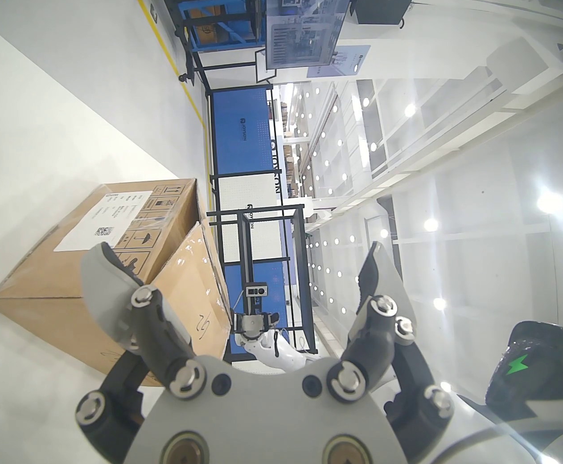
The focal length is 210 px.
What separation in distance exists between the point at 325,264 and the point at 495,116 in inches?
198.74

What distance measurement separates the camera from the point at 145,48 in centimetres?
154.3

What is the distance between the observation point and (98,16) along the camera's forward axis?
1.02 meters

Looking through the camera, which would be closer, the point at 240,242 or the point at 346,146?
the point at 240,242

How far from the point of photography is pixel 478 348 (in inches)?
149.61

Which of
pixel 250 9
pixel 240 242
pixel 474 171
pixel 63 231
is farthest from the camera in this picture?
pixel 474 171

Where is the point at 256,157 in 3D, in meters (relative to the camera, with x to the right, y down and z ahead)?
(-0.401, -1.172, 3.360)

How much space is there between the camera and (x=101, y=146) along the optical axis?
334mm

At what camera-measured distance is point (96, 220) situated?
254mm

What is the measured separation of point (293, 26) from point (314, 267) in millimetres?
5965

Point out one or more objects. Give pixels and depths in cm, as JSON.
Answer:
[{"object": "box", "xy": [122, 218], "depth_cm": 25.8}]

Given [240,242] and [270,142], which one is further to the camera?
[270,142]

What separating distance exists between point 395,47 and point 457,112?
1939 millimetres

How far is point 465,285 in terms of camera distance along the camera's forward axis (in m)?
4.07

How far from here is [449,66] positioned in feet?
10.93

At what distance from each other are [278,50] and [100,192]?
114.00 inches

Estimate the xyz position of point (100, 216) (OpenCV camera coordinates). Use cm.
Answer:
(-24.1, -2.1, 26.2)

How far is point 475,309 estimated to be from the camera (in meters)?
3.91
